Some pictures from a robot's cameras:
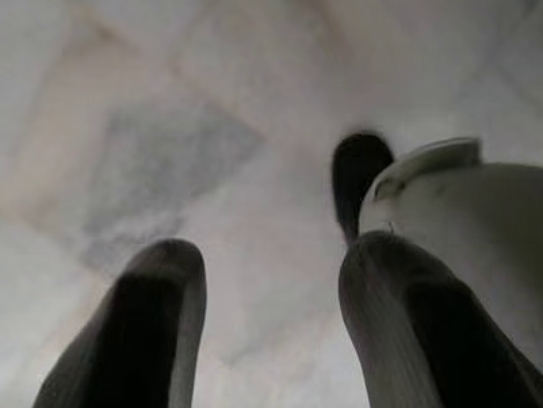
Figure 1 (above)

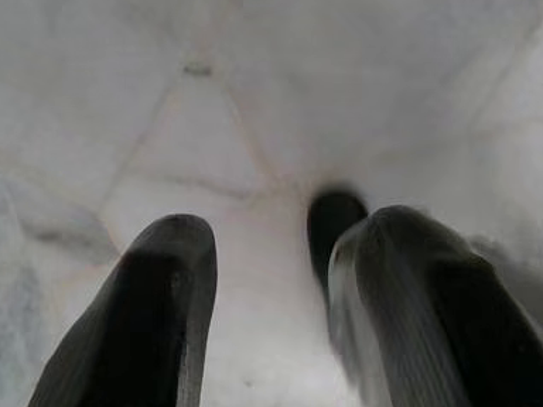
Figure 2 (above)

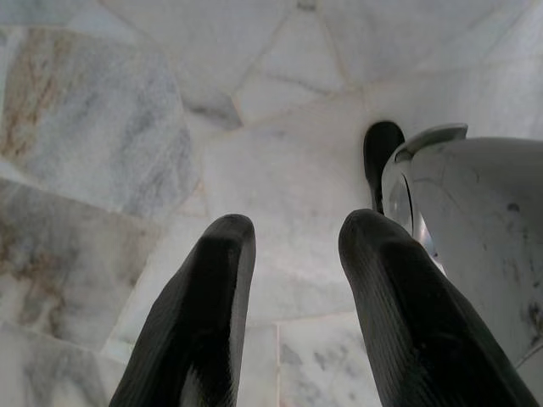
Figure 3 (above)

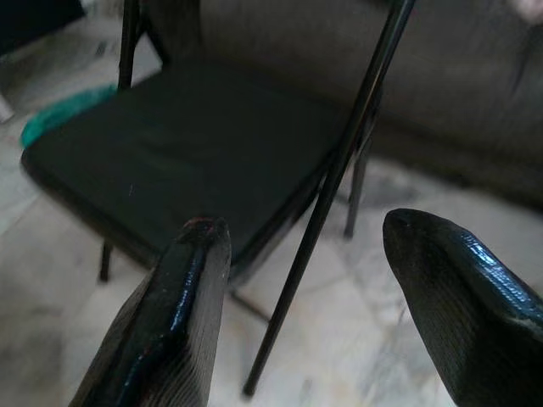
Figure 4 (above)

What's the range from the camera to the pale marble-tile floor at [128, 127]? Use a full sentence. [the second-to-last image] The pale marble-tile floor at [128, 127] has a depth from the camera of 68.3 cm.
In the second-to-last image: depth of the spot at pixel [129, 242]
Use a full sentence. The range from the camera to the spot at pixel [129, 242] is 72.1 cm.
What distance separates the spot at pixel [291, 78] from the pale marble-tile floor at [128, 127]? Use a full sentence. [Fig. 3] The spot at pixel [291, 78] and the pale marble-tile floor at [128, 127] sit about 33.6 cm from each other.
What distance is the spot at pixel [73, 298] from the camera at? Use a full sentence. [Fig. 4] The photo places the spot at pixel [73, 298] at a depth of 81.7 cm.
